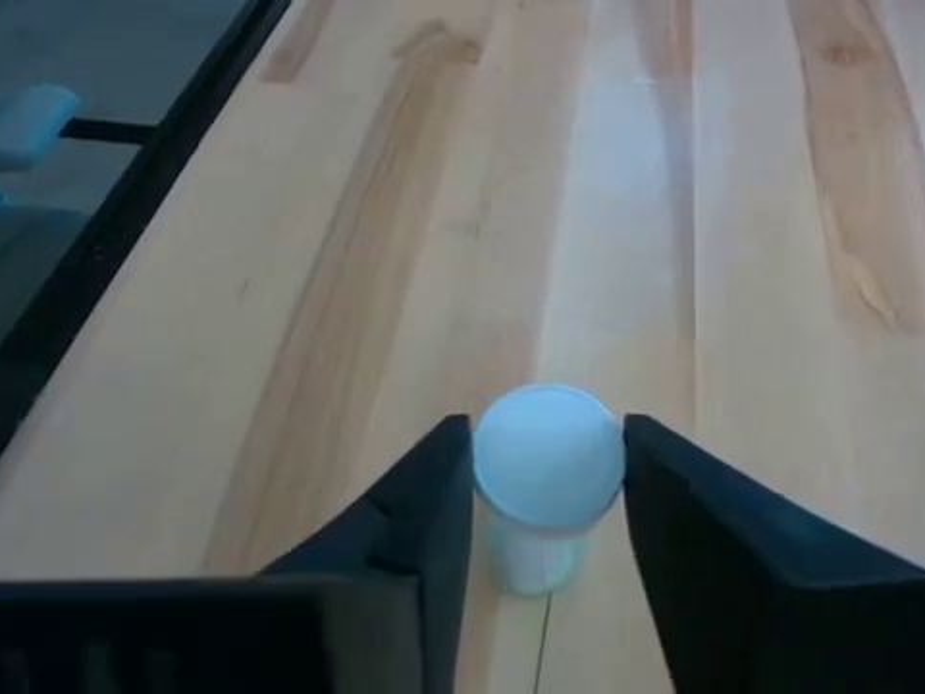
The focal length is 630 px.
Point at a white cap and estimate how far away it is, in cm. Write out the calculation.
Pixel: (548, 436)
Edge pixels: (549, 386), (549, 529)
Size in pixels = 529 − 386 = 143 px
Real size ≈ 2.4 cm
Depth = focal length × real size ÷ size in pixels = 630 × 2.4 ÷ 143 = 10.6 cm
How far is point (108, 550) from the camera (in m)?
0.153
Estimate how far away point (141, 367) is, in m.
0.181
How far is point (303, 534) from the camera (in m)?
0.155
